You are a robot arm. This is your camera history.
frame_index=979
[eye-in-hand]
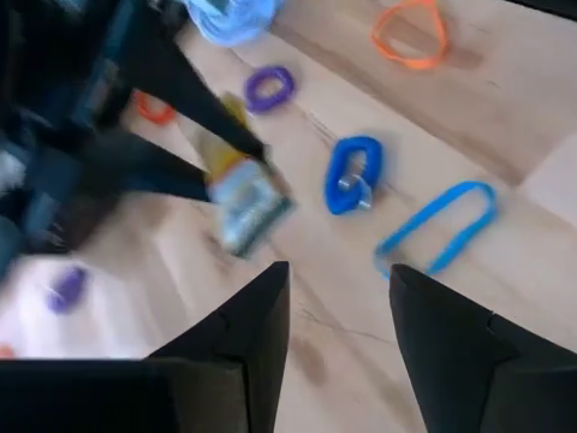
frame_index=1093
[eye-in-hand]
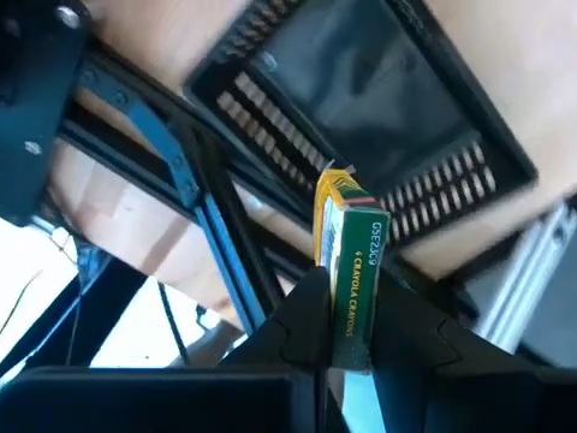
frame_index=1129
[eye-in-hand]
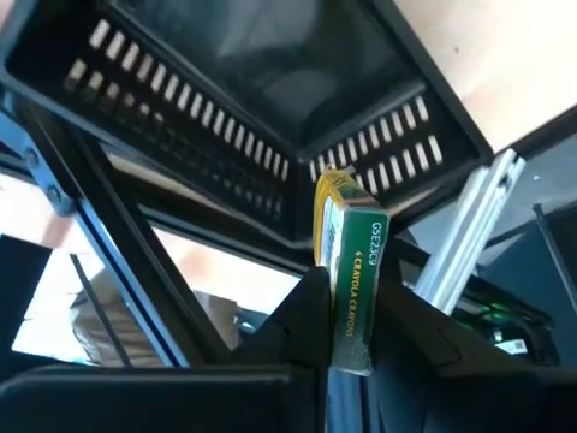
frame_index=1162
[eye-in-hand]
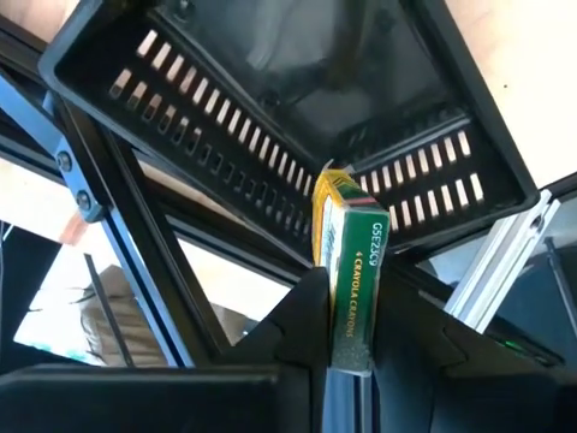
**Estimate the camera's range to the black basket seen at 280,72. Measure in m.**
0.180

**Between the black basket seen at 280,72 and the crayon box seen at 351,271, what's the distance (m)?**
0.127

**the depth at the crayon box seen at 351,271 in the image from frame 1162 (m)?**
0.081

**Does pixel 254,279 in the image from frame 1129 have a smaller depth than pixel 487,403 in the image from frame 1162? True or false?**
False.

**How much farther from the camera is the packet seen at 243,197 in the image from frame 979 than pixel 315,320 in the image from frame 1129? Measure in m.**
0.100

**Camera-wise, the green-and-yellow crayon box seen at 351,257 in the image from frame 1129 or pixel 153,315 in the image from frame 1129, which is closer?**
green-and-yellow crayon box seen at 351,257 in the image from frame 1129

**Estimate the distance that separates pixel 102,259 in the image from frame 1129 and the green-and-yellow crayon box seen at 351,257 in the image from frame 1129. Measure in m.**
0.143

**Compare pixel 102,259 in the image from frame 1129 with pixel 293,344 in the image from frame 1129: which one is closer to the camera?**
pixel 293,344 in the image from frame 1129

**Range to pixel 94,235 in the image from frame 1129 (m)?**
0.182

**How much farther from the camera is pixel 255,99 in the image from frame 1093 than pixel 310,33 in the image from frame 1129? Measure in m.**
0.061

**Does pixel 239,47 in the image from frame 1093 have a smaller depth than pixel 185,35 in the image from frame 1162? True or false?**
False.

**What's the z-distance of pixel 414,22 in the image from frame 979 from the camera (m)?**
0.278

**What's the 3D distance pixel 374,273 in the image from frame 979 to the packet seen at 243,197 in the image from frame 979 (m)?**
0.105

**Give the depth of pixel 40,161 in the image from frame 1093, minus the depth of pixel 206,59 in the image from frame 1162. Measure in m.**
0.120

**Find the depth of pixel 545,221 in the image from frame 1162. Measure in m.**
0.223

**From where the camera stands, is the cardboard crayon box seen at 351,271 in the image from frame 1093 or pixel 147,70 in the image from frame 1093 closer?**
cardboard crayon box seen at 351,271 in the image from frame 1093

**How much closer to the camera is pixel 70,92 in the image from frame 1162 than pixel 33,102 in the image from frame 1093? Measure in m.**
0.127

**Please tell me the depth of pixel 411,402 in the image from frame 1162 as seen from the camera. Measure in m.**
0.065

